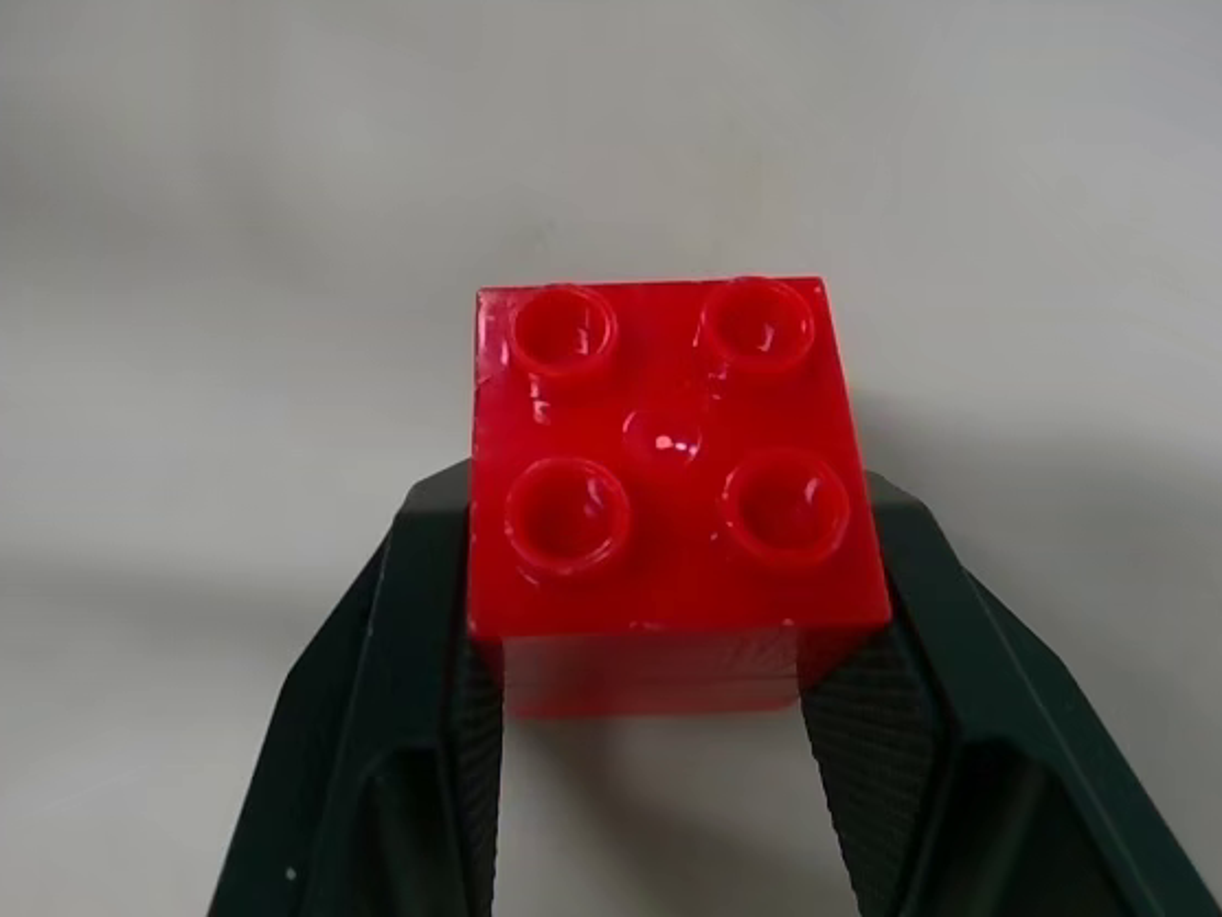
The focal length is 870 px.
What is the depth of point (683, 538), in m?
0.066
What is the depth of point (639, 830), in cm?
8.7
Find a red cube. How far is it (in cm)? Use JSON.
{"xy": [679, 553], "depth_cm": 6.6}
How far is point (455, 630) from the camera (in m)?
0.068
